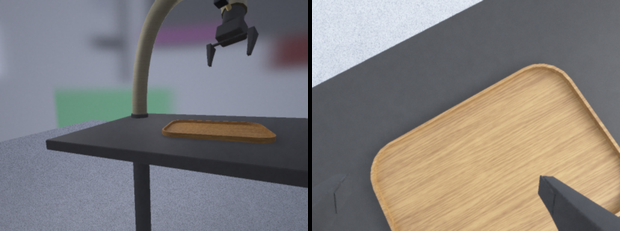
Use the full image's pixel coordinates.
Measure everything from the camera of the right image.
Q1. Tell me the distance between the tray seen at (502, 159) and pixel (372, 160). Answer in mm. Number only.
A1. 186

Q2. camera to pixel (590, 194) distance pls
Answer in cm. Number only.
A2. 34.9

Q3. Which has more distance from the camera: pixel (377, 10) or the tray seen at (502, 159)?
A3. pixel (377, 10)

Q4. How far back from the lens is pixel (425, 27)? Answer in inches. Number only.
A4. 56.3

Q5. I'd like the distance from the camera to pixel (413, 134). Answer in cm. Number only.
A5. 37.9

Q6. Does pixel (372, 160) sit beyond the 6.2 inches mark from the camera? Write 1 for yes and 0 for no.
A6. 1

